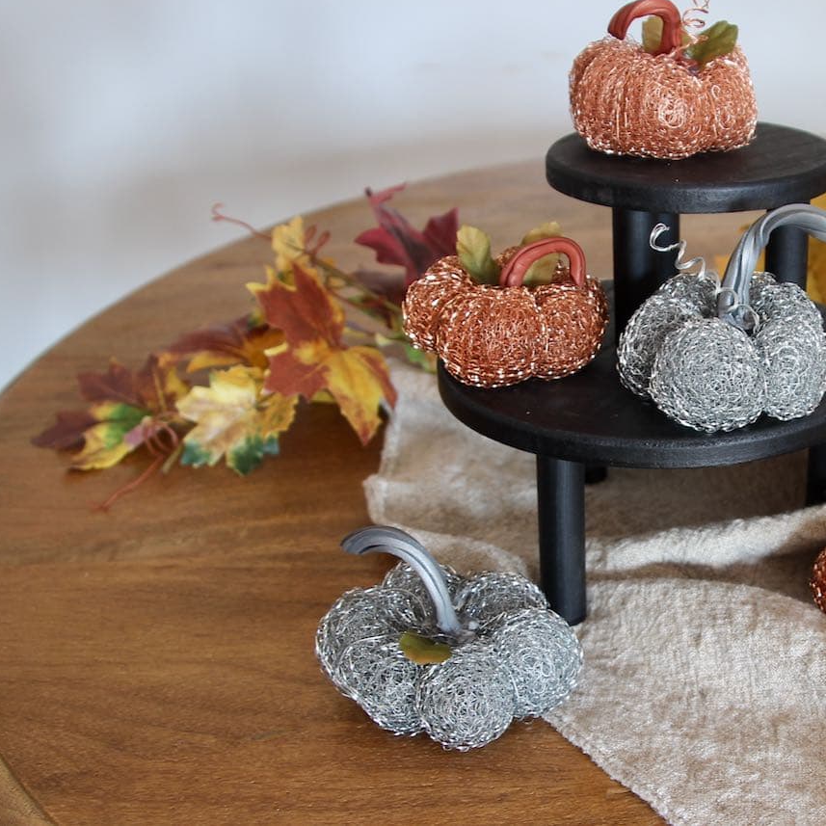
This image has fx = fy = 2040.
How far would I have to move to get from the silver wire pumpkin located at 740,333 to the two-tier display stand located at 631,420 in a straight line?
=> around 5.2 centimetres
How far are the round black shelf located at 650,433 and the artificial fall foliage located at 262,358 from each other?
=> around 28.4 centimetres
longest dimension the wire scrubber pumpkin located at 446,646
=> around 9.1 centimetres
For my depth test, please say which of the artificial fall foliage located at 262,358 and the silver wire pumpkin located at 740,333 is the farther object.
=> the artificial fall foliage
Quick one: depth of the wire scrubber pumpkin located at 446,646?
=> around 72.1 centimetres
